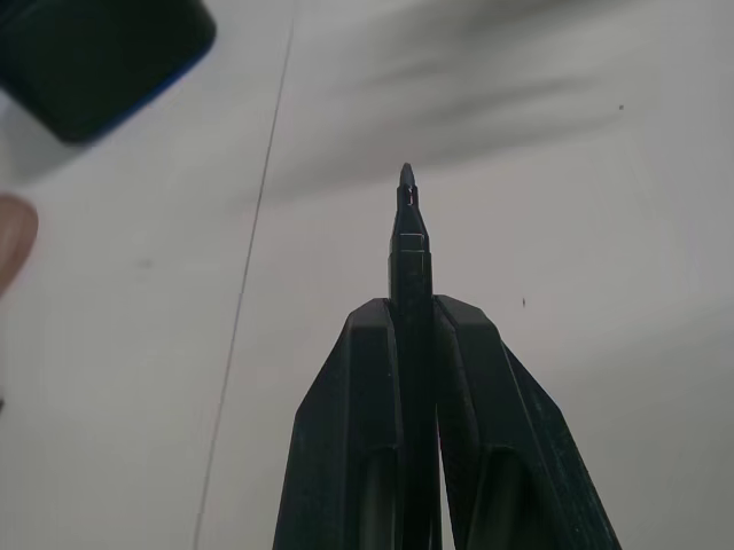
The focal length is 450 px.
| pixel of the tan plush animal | Not in frame |
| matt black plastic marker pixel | (411, 246) |
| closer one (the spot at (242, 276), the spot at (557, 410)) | The spot at (557, 410) |
